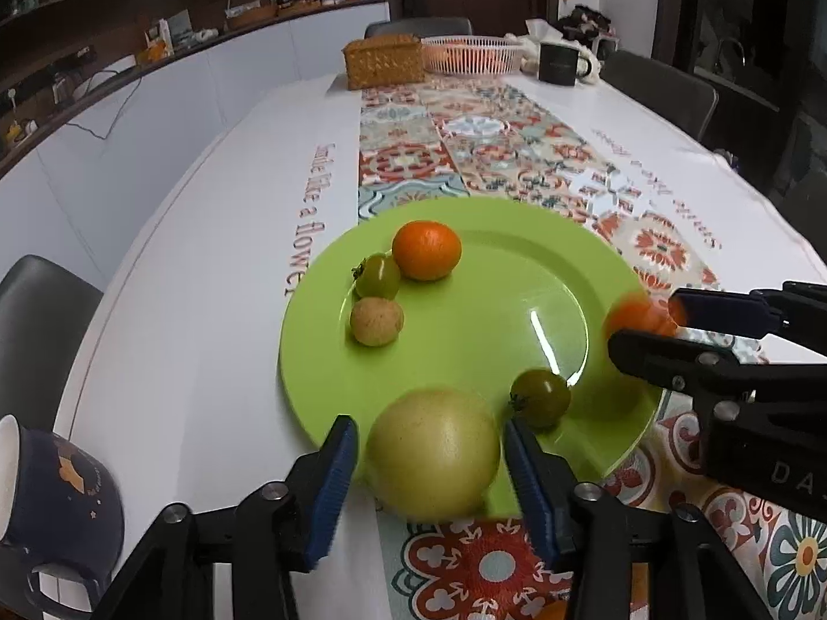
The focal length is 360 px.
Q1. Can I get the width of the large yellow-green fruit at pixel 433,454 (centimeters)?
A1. 4.2

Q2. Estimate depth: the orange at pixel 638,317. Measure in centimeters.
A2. 13.7

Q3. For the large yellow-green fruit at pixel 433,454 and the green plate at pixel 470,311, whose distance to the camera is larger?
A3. green plate

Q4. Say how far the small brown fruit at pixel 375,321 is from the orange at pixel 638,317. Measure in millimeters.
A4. 127

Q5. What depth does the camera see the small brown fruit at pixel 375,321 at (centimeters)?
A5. 18.1

